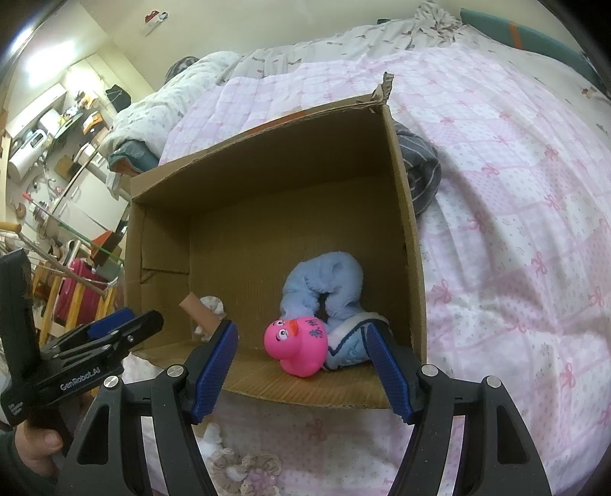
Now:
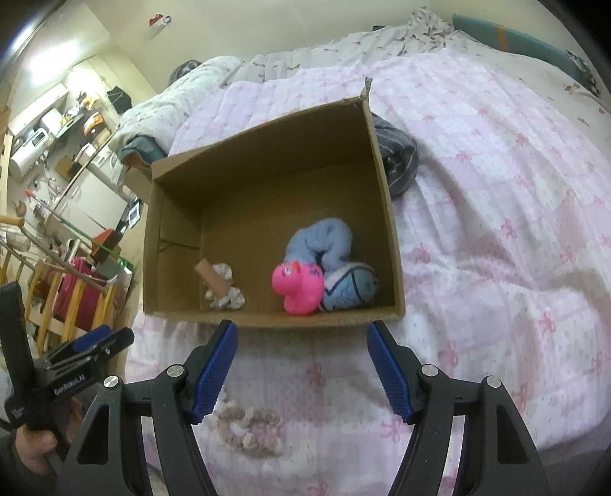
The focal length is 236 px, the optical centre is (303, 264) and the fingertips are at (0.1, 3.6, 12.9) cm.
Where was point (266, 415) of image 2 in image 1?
[263, 462]
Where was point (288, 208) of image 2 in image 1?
[287, 233]
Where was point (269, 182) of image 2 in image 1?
[265, 199]
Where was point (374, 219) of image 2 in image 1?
[389, 252]
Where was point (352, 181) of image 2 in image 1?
[364, 201]
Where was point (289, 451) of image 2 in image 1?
out of view
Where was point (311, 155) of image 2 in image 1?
[315, 169]
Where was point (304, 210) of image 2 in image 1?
[307, 235]
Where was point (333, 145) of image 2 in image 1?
[342, 159]
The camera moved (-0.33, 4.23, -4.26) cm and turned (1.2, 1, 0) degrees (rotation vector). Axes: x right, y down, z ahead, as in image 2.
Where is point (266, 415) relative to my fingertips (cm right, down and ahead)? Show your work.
In image 1: (263, 462)
Lens distortion: too large to triangulate
Estimated depth ~ 20.5 cm
Right of the camera ~ -3.9 cm
Down from the camera ~ 15.6 cm
Offset = (right, down, depth) - fingertips = (-3.9, 15.6, 20.5) - (0.1, 3.6, 12.9) = (-4.0, 12.0, 7.6) cm
Between the fingers? no
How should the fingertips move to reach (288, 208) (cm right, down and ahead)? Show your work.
In image 1: (287, 233)
Lens distortion: small
Corrected for the turn = (287, 233) rotated by (-1.2, -1, 0) degrees = (283, 238)
Disparity in y = 238 - 208 = 30 px
Pixels from centre = 238 - 264 = -26 px
Depth = (focal length * move down - pixels from centre * move ahead) / disparity = (236 * 4.23 - (-26) * (-4.26)) / 30 = (998.28 - 110.76) / 30 = 887.52 / 30 = 29.6 cm
Right of the camera ~ -2.0 cm
Down from the camera ~ -7.2 cm
Offset = (right, down, depth) - fingertips = (-2.0, -7.2, 29.6) - (0.1, 3.6, 12.9) = (-2.1, -10.8, 16.7) cm
Between the fingers? no
